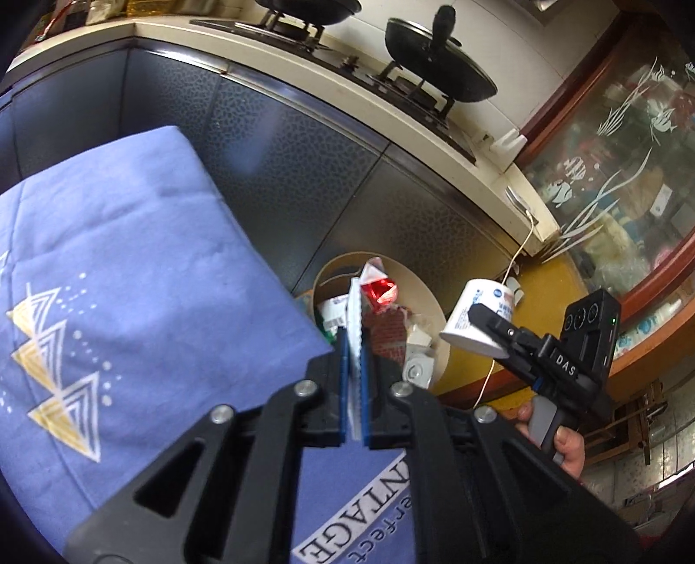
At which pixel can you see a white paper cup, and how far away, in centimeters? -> (468,329), 21 centimetres
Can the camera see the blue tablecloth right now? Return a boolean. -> true
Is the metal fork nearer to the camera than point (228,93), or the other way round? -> metal fork not found
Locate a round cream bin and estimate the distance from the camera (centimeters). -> (415,295), 42 centimetres
